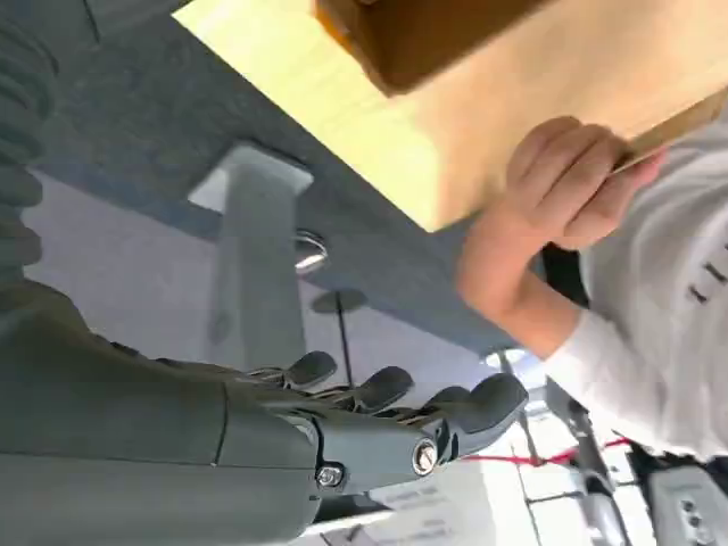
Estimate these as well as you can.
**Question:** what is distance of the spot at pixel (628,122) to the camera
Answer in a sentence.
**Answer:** Looking through the camera, the spot at pixel (628,122) is about 48.6 centimetres away.

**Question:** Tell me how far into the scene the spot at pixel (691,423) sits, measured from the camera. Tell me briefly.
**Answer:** The depth of the spot at pixel (691,423) is 59.0 centimetres.

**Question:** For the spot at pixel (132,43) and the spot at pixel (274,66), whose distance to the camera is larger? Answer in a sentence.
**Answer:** In terms of distance to the camera, between the spot at pixel (132,43) and the spot at pixel (274,66) the larger belongs to the spot at pixel (132,43).

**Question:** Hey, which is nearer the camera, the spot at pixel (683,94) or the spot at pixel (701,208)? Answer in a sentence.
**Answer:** Of the two, the spot at pixel (683,94) and the spot at pixel (701,208), the one nearest the camera is the spot at pixel (683,94).

